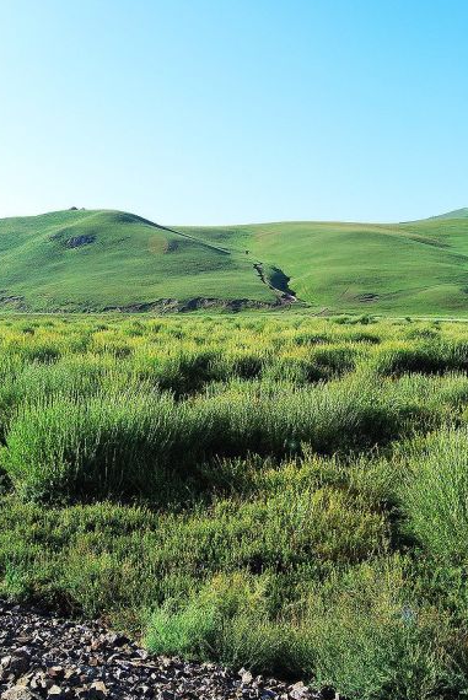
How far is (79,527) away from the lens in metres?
6.65

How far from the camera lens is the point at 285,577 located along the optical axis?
5.81 m

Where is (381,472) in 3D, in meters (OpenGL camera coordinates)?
(1.85, -1.54, -7.99)

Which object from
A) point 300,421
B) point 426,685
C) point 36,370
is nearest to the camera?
point 426,685

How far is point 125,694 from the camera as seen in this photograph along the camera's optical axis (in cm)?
388

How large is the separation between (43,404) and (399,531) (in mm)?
5587

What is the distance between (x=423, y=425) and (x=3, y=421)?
265 inches

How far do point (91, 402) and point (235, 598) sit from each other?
4.43 m

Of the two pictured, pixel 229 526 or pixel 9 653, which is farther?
pixel 229 526

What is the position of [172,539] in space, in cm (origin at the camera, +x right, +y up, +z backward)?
(-62, -190, -630)

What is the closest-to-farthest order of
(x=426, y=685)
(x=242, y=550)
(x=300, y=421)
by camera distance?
(x=426, y=685) → (x=242, y=550) → (x=300, y=421)

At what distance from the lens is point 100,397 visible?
9.83m

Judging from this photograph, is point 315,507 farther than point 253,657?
Yes

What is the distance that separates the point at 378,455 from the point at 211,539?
11.0 ft

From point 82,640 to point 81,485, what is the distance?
9.79 ft

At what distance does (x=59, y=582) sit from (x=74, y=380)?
6145 millimetres

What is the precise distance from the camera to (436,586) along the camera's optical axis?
222 inches

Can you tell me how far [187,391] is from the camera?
13.3 metres

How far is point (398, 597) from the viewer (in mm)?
5222

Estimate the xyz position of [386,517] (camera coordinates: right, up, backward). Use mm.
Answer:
(1669, -1841, -6994)

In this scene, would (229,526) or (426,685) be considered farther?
(229,526)

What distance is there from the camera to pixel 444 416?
10851mm

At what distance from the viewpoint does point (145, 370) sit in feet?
43.1
